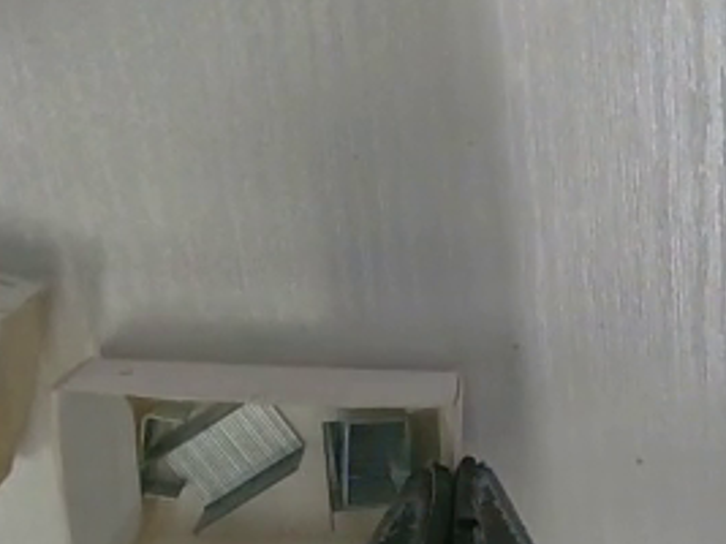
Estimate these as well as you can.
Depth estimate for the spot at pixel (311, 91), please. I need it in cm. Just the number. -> 14.2
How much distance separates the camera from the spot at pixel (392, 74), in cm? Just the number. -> 14.0
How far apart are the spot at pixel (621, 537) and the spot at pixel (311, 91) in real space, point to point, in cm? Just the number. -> 7.9
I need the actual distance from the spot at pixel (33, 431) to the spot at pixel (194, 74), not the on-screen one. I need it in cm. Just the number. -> 5.9
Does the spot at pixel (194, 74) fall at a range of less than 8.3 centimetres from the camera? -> no
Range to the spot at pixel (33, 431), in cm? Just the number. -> 16.2
